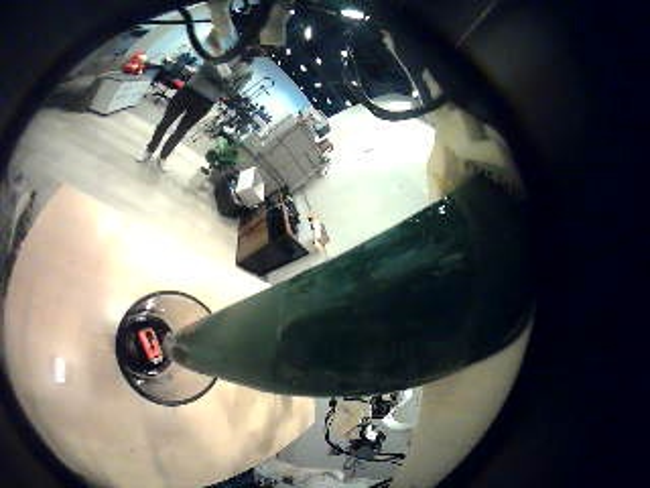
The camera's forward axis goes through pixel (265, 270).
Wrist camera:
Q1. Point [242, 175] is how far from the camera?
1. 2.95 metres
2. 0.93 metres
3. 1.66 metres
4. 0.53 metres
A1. 3.

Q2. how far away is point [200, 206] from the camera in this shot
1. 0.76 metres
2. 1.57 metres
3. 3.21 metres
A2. 2.

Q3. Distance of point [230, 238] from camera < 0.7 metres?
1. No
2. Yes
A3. 1.

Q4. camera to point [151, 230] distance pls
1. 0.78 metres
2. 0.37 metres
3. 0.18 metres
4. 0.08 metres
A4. 2.

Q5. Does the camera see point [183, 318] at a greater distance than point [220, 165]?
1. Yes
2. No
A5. 2.

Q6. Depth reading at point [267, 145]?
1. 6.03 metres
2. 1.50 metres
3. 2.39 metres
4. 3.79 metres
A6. 2.

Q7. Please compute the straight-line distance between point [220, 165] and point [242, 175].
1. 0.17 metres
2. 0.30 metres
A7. 2.

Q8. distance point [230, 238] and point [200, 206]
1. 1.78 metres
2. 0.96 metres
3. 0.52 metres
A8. 3.

